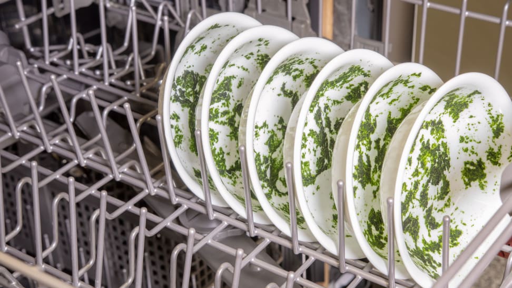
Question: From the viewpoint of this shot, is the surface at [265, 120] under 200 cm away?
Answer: yes

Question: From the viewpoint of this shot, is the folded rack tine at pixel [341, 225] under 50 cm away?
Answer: no

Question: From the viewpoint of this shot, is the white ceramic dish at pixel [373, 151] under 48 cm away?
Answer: no

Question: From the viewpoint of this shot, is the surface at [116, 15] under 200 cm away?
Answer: yes

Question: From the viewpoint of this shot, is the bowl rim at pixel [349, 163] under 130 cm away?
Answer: yes

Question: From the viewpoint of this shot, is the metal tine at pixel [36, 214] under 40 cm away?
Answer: no

